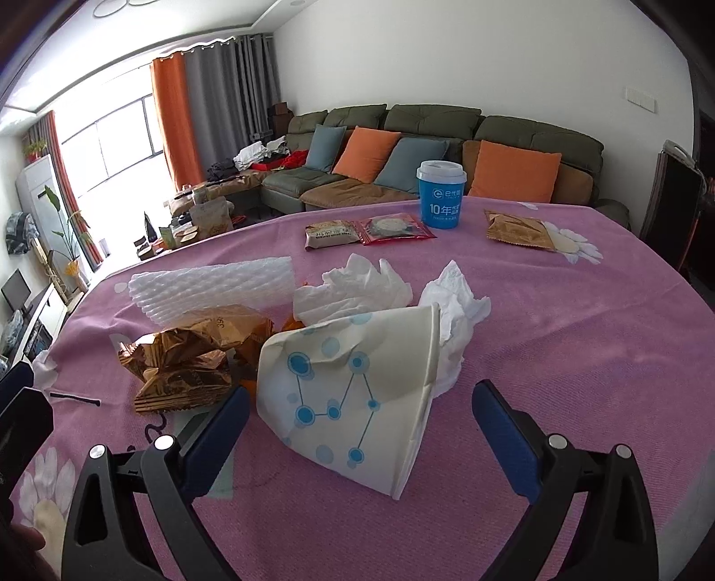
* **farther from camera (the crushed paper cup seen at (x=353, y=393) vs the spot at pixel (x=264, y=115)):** The spot at pixel (x=264, y=115)
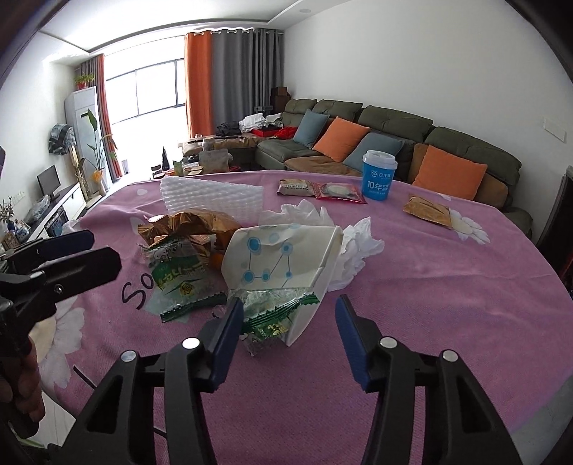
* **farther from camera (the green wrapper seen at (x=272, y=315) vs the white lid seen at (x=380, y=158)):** The white lid
